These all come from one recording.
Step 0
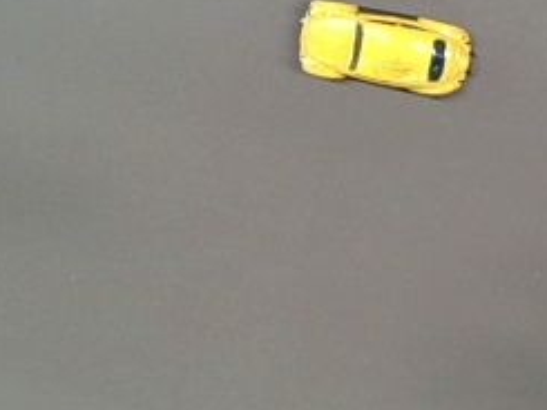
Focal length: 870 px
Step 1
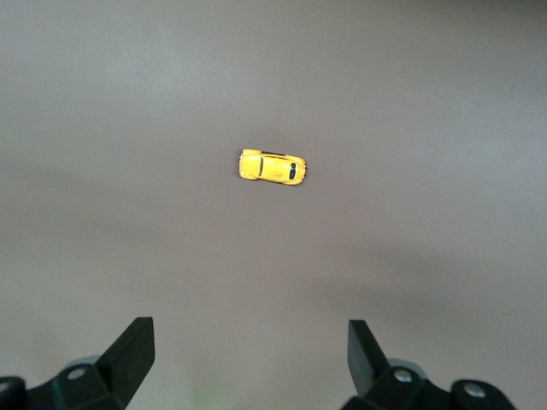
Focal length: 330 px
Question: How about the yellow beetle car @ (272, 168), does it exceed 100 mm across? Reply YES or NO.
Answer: NO

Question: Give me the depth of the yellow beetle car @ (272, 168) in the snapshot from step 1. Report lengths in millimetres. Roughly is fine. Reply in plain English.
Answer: Around 517 mm.

